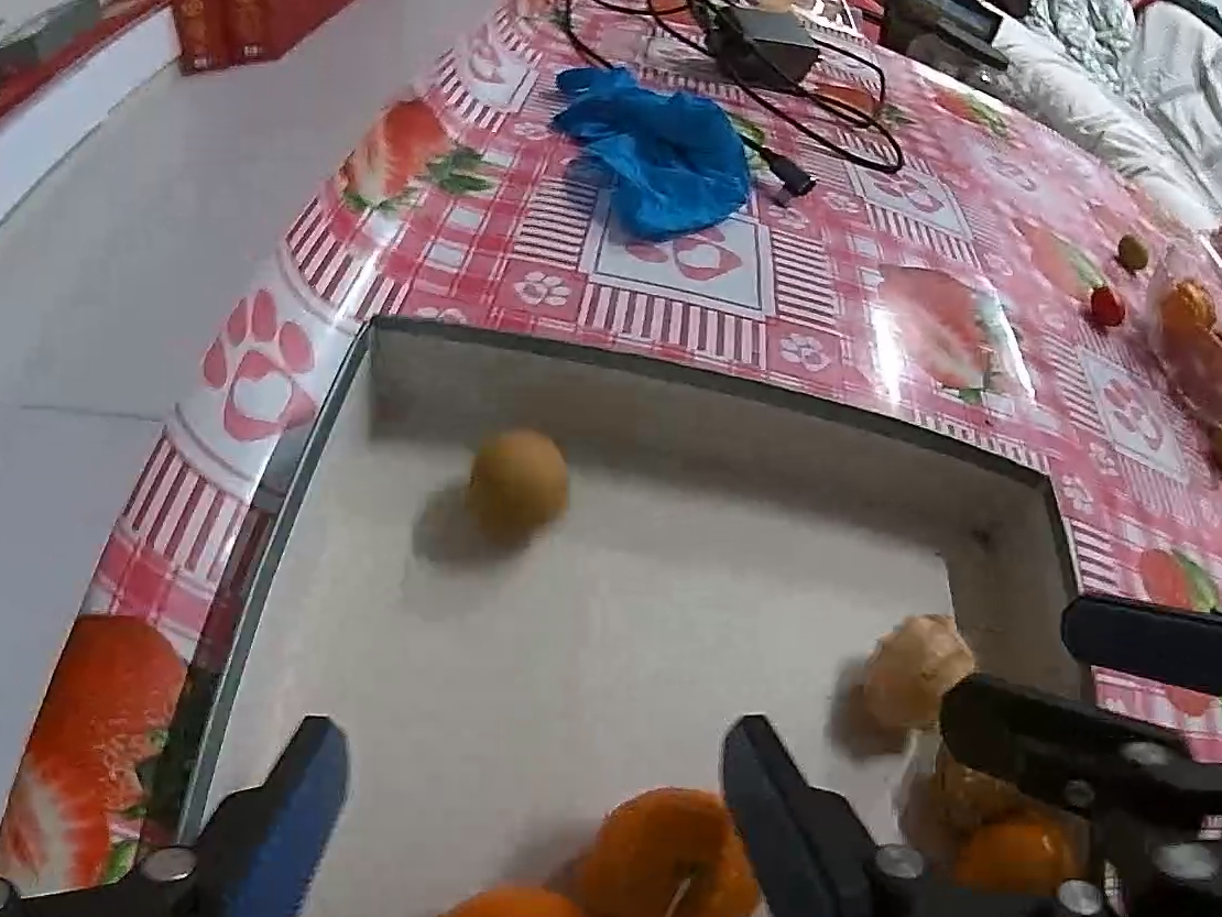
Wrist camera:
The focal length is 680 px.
Calling sorted(objects, key=lambda o: o.y) on pixel coordinates with y pointing down, which is last, the adapter or the pale peeled fruit at (x=914, y=670)?
Answer:
The pale peeled fruit.
Suppose something hits the yellow-brown round fruit at (x=515, y=478) on the side opposite the adapter. Does the yellow-brown round fruit at (x=515, y=478) move left or right in the image?
Answer:
Right.
If the arm's fingers were set just wide enough for the blue plastic bag at (x=659, y=151), would they be too wide for the yellow-brown round fruit at (x=515, y=478)?
Answer:
Yes.
Would a positive result for the width of the yellow-brown round fruit at (x=515, y=478) minus the width of the blue plastic bag at (x=659, y=151) indicate a calculation mistake?
Answer:
Yes.
Starting at the adapter in the picture, which direction, right or left, leads horizontally to the yellow-brown round fruit at (x=515, y=478)?
Answer:
Left.
If you were moving the pale peeled fruit at (x=914, y=670) instead, would you move it right or left, as the camera sees it, to put it dead centre?
Answer:
Left.
